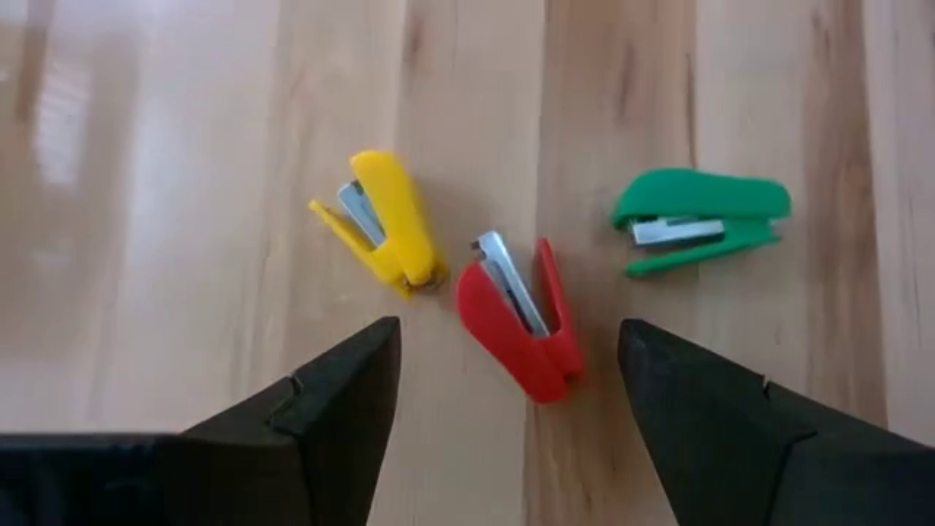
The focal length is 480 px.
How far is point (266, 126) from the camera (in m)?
0.15
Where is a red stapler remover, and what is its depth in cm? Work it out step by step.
Location: (533, 348)
Endpoints: (491, 231), (540, 402)
Size in the image = sqrt((540 - 491)^2 + (402 - 231)^2) = 178 px
True size ≈ 4.4 cm
Distance = focal length * true size / size in the image = 480 * 4.4 / 178 = 11.9 cm
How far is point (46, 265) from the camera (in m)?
0.15
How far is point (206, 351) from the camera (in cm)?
14.2
